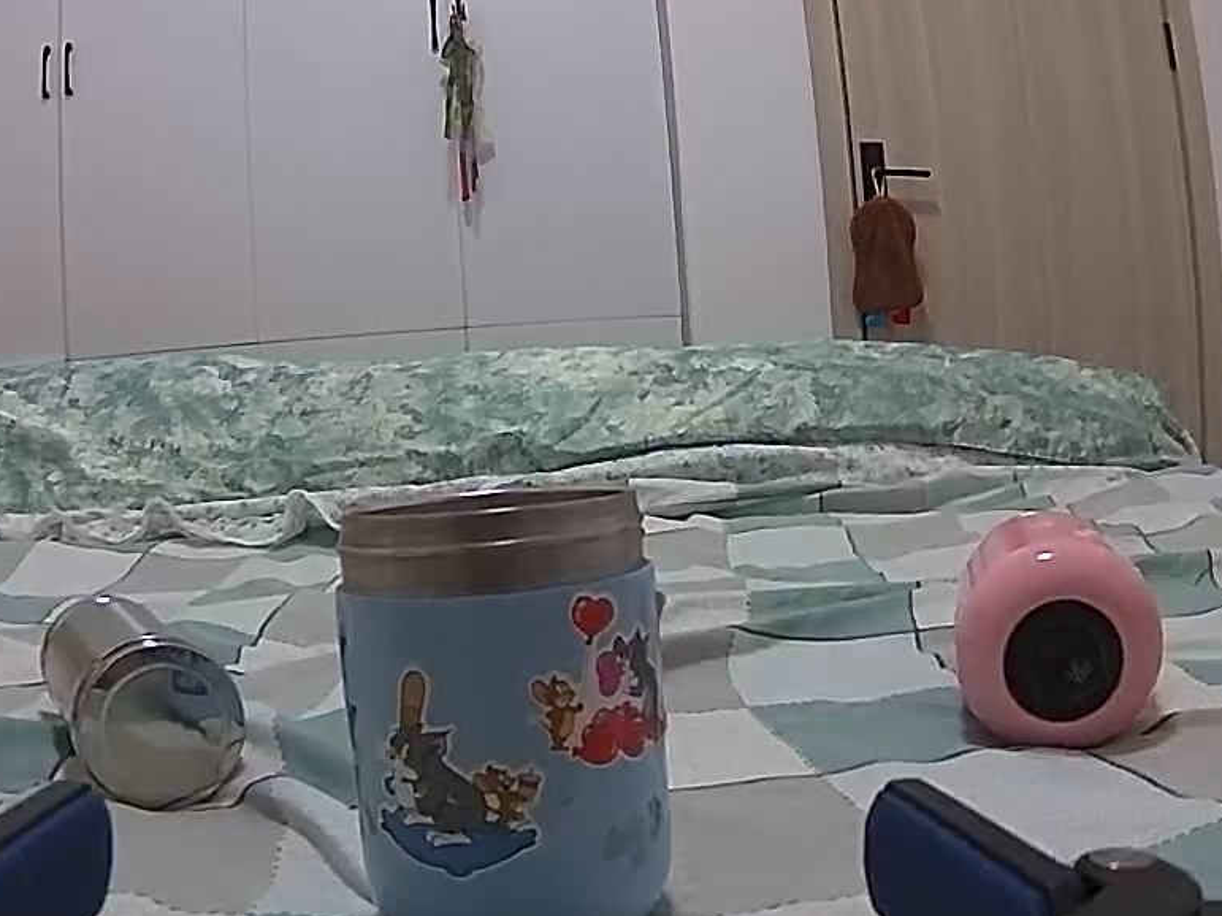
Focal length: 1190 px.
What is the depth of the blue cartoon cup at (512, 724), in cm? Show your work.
Physical span ~ 7.8 cm
Edges: (351, 738), (665, 711)
Apparent span = sqrt((665 - 351)**2 + (738 - 711)**2) = 315 px
Depth = focal length * physical span / apparent span = 1190 * 7.8 / 315 = 29.5 cm
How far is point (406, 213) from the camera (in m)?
2.347
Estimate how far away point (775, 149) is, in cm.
229.5
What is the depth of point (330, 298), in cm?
237.2
